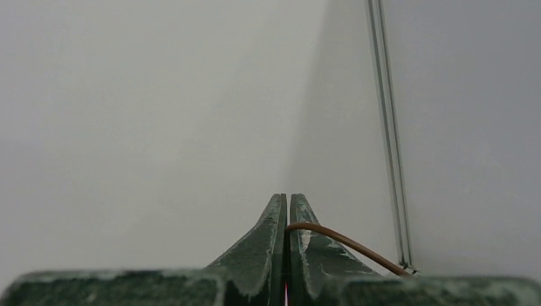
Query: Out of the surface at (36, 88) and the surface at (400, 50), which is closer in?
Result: The surface at (36, 88).
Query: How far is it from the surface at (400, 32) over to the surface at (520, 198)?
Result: 17.1 in.
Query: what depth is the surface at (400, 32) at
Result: 32.0 in.
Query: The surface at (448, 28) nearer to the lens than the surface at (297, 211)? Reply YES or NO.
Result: NO.
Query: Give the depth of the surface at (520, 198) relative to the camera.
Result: 29.6 in.
